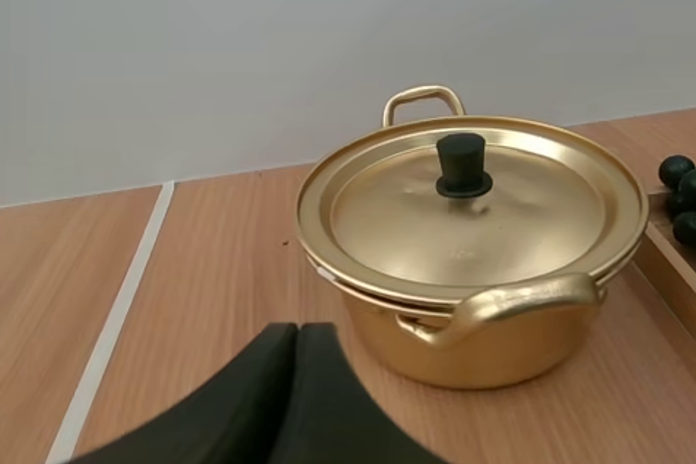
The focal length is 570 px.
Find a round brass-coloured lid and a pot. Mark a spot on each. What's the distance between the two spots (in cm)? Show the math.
Round brass-coloured lid: at (563, 209), depth ≈ 26.3 cm
Pot: at (473, 237), depth ≈ 25.2 cm
Gap in the image plane ≈ 4.6 cm
Depth gap = 26.3 − 25.2 = 1.1 cm
Distance = √(gap in the image plane² + depth gap²) = √(4.6² + 1.1²) = 4.7 cm
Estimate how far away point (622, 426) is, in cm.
24.7
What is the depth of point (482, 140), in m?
0.269
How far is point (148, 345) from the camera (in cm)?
32.8
